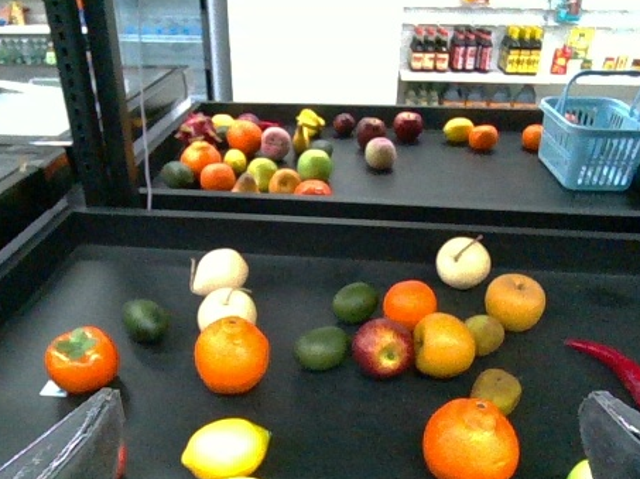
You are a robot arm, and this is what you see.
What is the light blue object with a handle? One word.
Basket

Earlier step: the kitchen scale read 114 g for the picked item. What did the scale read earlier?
114 g

Which sits further from the lens, the lemon at 226,448 or the spot at 492,130? Use a full sentence.
In this photo, of the spot at 492,130 and the lemon at 226,448, the more distant one is the spot at 492,130.

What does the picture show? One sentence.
Assorted fruit is spread out on dark display trays in what looks like a shop, with a gripper's fingers at the bottom edges and shelves of bottles behind.

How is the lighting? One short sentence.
The scene is brightly lit, with some overexposed white areas in the background.

